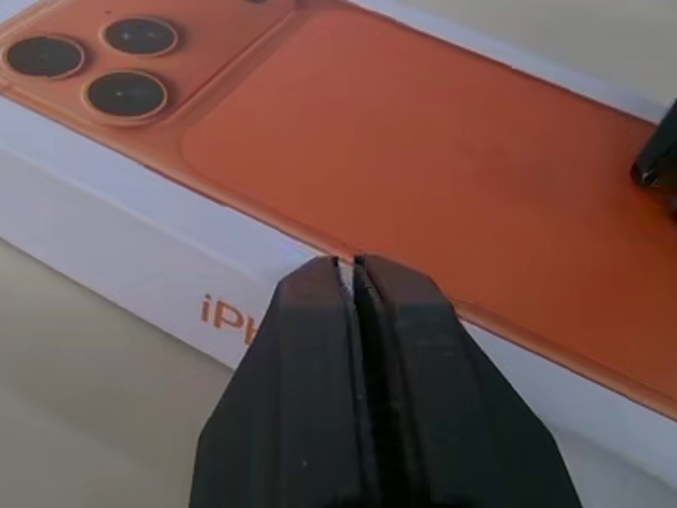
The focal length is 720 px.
1. Estimate the true distance between the point at <596, 409> and the point at <204, 289>. Tell me briefly.
roughly 6.1 cm
2. Estimate the true distance between the point at <6, 501> and the point at <523, 195>. Tell me briefly.
roughly 10.0 cm
3. Estimate the true distance between the point at <98, 398> and the point at <91, 118>. Tell me briefly.
roughly 4.8 cm
4. How far away does the point at <6, 501> sit from the point where this was shot? Tell me briefly.
Its depth is about 9.8 cm.
5. 6 cm: is the point at <398, 293> farther than that from the camera? Yes or no?
yes
6. Looking at this photo, what's the depth of the point at <596, 409>? Tell me briefly.
10.5 cm from the camera.
7. the depth at the point at <91, 118>? Tell me briefly.
About 12.2 cm from the camera.
